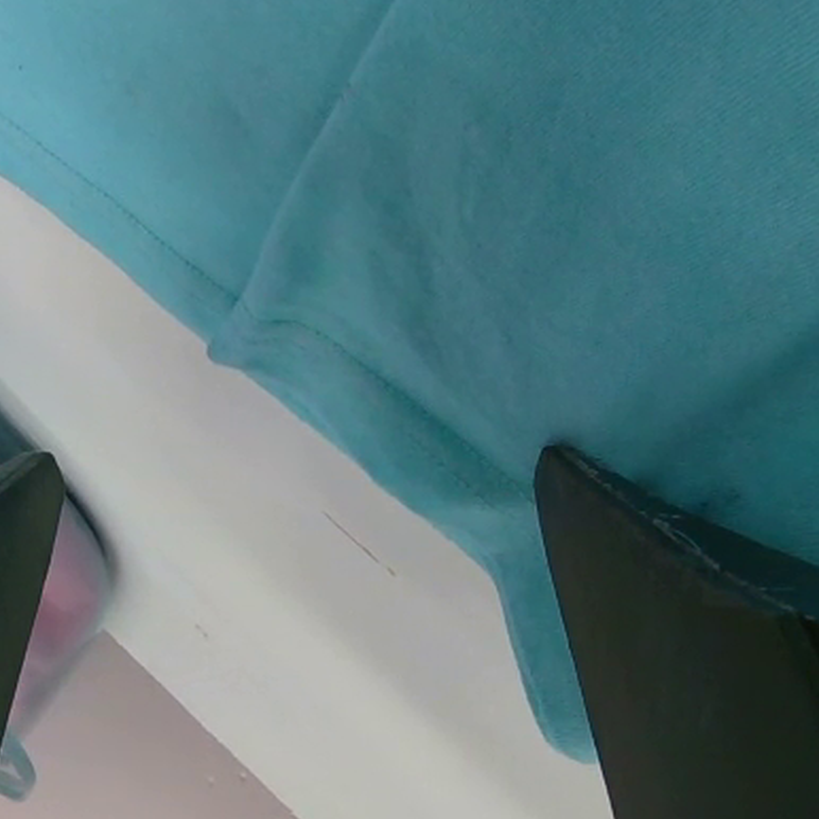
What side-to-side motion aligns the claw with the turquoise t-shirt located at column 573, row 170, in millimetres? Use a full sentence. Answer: Seen from the wrist camera, the turquoise t-shirt located at column 573, row 170 is offset from the fingertips by 40 millimetres to the right.
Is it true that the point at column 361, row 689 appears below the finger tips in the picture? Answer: Yes.
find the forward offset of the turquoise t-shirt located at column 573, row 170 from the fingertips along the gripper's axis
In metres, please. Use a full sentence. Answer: The gripper's remaining advance to be level with the turquoise t-shirt located at column 573, row 170 is 0.015 metres.
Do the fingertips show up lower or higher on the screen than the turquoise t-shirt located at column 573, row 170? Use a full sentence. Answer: In the picture, the fingertips appear lower than the turquoise t-shirt located at column 573, row 170.
